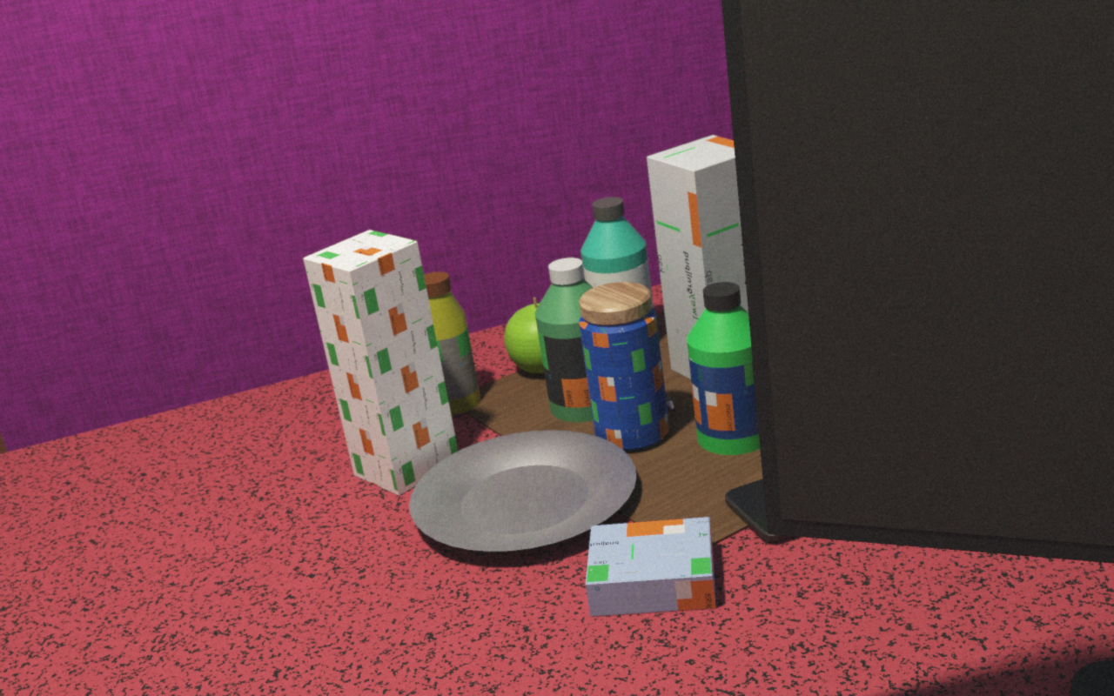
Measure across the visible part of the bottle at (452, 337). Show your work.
Real size ≈ 13.5 cm
Endpoints: (439, 271), (467, 410)
Apparent size = sqrt((467 - 439)^2 + (410 - 271)^2) = 142 px
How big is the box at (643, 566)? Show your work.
Real size ≈ 8.9 cm
Endpoints: (586, 571), (713, 562)
Apparent size = sqrt((713 - 586)^2 + (571 - 562)^2) = 127 px
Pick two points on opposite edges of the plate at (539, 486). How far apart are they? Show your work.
Real size ≈ 18.5 cm
Endpoints: (410, 513), (634, 468)
Apparent size = sqrt((634 - 410)^2 + (513 - 468)^2) = 228 px
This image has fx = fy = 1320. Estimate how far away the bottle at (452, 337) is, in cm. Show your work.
Depth = focal length * real size / apparent size = 1320 * 13.5 / 142 = 125.5 cm
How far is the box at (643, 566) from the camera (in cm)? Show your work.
Depth = focal length * real size / apparent size = 1320 * 8.9 / 127 = 92.5 cm
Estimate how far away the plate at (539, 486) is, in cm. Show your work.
Depth = focal length * real size / apparent size = 1320 * 18.5 / 228 = 107.1 cm
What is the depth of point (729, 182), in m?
1.146
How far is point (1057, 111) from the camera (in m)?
0.592
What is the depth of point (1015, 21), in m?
0.582
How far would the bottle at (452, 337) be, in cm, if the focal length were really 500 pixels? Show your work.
Depth = focal length * real size / apparent size = 500 * 13.5 / 142 = 47.5 cm
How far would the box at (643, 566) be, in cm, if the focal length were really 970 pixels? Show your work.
Depth = focal length * real size / apparent size = 970 * 8.9 / 127 = 68.0 cm
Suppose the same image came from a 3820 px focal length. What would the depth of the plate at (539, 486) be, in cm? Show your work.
Depth = focal length * real size / apparent size = 3820 * 18.5 / 228 = 310.0 cm
